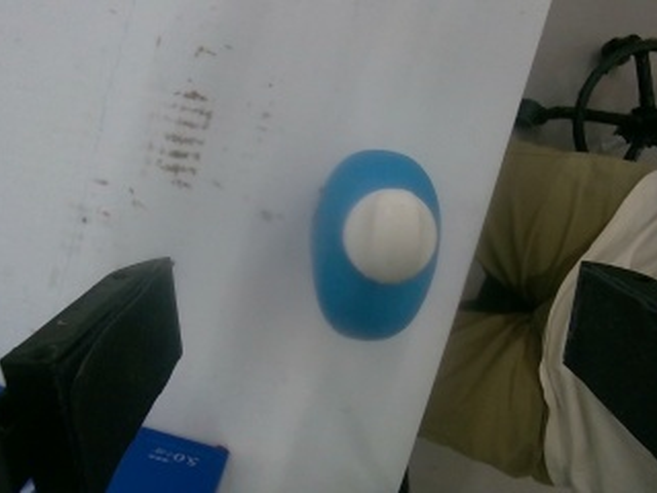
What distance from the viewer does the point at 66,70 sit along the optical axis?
32.7 centimetres

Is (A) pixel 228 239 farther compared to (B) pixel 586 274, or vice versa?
(A) pixel 228 239

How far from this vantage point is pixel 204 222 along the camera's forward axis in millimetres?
338

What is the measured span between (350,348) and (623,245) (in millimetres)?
307

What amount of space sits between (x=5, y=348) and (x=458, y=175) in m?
0.37

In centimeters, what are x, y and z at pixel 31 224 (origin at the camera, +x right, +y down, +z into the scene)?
(-22.4, -1.6, 33.3)

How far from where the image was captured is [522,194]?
0.47 meters

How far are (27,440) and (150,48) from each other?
0.33m

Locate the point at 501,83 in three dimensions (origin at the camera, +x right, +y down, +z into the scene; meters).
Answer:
(0.134, -0.126, 0.343)

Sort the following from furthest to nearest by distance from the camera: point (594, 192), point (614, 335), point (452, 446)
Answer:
point (452, 446)
point (594, 192)
point (614, 335)

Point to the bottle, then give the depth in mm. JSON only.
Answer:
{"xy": [376, 245], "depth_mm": 149}

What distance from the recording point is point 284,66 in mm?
334

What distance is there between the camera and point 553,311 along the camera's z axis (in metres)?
0.47

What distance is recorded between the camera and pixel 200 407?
1.138 ft

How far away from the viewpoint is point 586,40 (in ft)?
3.18

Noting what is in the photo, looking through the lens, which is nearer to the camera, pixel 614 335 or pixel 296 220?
pixel 614 335

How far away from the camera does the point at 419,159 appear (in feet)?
1.13

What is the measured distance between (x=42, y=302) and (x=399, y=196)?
313mm
